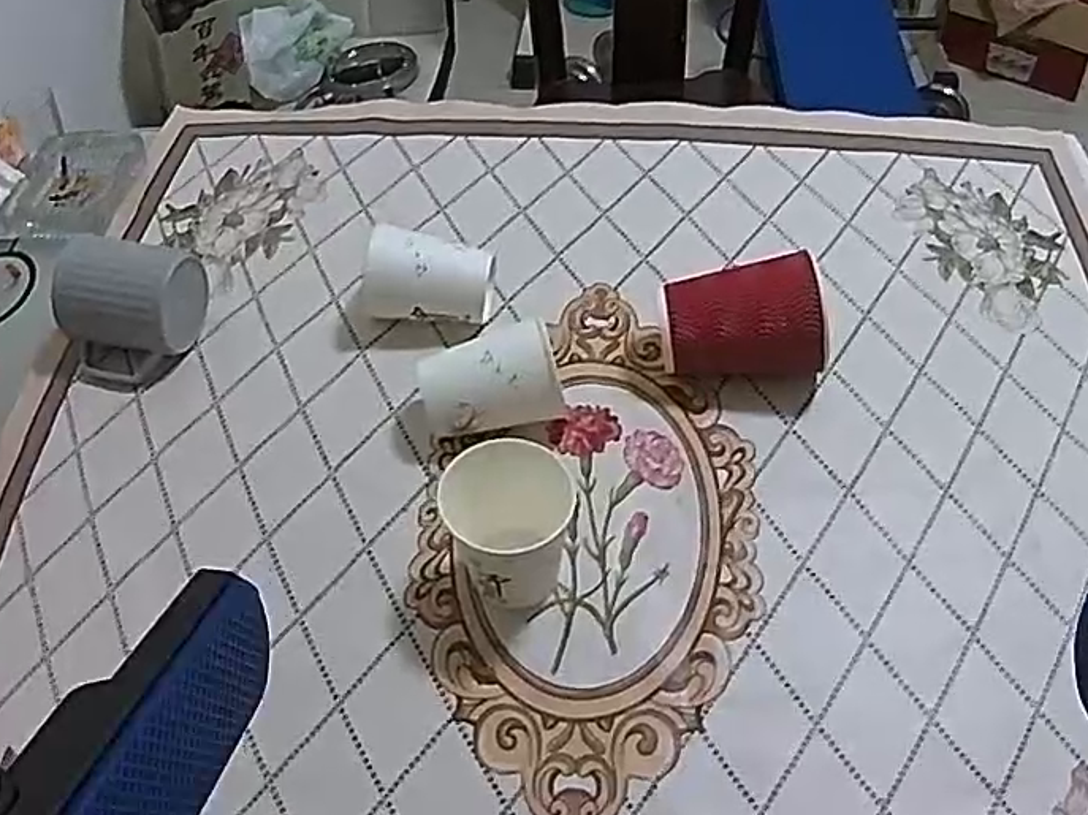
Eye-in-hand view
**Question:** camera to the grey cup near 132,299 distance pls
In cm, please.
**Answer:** roughly 62.5 cm

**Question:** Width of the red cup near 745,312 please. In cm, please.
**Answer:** roughly 10.4 cm

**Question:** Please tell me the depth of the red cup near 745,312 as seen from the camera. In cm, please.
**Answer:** roughly 64.5 cm

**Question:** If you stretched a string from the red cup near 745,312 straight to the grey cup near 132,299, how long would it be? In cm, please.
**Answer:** roughly 43.4 cm

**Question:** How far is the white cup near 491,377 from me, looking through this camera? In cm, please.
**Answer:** roughly 60.9 cm

